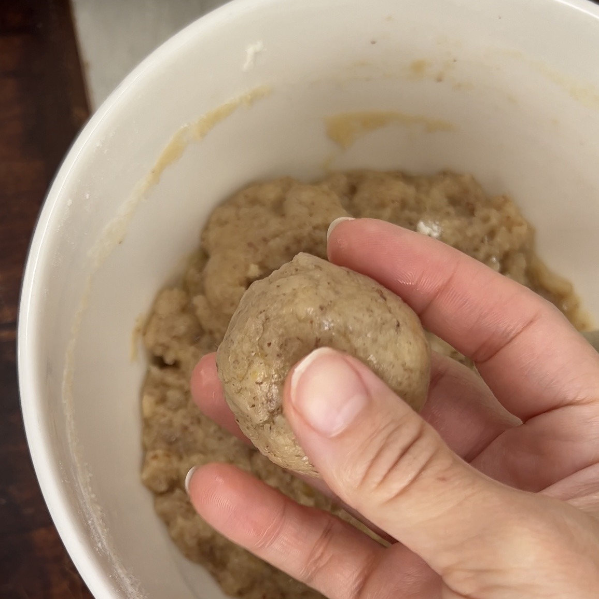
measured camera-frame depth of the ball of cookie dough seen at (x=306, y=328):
180 millimeters.
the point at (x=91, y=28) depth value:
265 millimeters.
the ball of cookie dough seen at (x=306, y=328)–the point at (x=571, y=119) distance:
105 millimeters.
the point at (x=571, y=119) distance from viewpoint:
238 millimeters.
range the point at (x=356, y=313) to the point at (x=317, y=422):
27 millimeters.
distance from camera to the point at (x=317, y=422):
167 millimeters.
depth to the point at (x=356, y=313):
182 millimeters.
